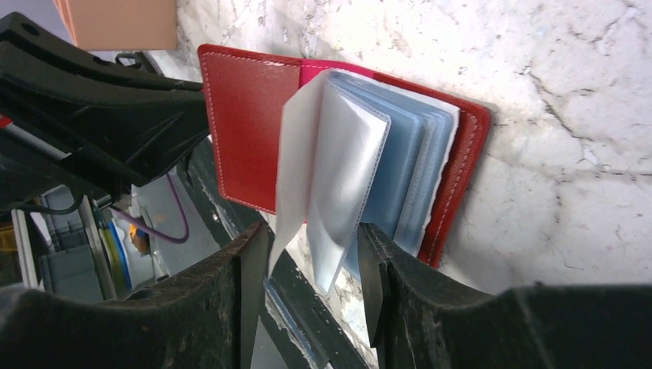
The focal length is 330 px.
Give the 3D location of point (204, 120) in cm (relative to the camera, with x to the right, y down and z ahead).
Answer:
(-8.2, -4.4, 22.0)

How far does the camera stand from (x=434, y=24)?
0.127m

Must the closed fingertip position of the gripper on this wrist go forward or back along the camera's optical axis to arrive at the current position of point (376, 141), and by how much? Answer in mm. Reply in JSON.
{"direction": "back", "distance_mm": 22}

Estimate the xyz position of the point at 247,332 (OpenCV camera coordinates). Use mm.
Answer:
(-26, 48, 108)

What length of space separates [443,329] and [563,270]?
91 millimetres

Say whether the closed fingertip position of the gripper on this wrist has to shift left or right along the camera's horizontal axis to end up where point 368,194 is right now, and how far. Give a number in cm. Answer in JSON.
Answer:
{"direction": "right", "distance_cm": 2.3}

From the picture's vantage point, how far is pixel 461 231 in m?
0.140

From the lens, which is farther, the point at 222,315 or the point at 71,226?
the point at 71,226

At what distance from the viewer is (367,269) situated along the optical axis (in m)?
0.124

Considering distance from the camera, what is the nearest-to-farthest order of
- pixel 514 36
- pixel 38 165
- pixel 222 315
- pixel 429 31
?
1. pixel 222 315
2. pixel 514 36
3. pixel 429 31
4. pixel 38 165

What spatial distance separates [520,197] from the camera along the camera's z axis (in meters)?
0.118

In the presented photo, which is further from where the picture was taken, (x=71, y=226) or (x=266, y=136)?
(x=71, y=226)

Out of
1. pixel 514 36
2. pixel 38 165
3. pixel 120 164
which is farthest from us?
pixel 120 164

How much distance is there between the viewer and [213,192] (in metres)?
0.372

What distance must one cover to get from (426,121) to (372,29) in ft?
0.188

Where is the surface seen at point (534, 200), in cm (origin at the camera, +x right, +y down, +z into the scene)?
(7.1, 0.5, 11.4)

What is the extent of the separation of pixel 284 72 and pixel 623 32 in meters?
0.128

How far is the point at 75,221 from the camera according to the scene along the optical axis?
2.113 meters

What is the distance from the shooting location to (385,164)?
138 millimetres

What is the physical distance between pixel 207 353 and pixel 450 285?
0.057 meters

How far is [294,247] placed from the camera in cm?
26.0

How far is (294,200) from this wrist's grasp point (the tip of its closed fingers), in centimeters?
2.7

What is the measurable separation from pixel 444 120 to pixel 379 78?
45 millimetres

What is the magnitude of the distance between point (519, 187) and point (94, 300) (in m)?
2.174

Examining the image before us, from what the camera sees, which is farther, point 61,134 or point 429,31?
point 61,134

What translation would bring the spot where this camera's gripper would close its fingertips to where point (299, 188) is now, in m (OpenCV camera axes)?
(-0.008, -0.017, 0.020)

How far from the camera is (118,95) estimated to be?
0.600ft
